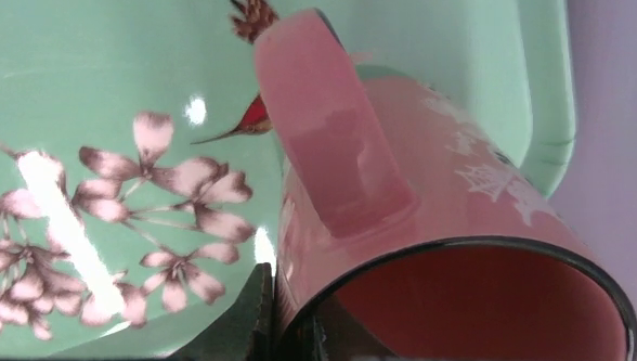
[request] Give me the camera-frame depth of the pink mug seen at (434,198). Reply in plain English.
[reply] From the viewpoint of this photo, the pink mug seen at (434,198) is 10.3cm away.
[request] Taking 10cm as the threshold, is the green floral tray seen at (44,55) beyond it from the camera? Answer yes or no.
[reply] yes
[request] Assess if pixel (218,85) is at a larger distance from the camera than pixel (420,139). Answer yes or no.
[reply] yes
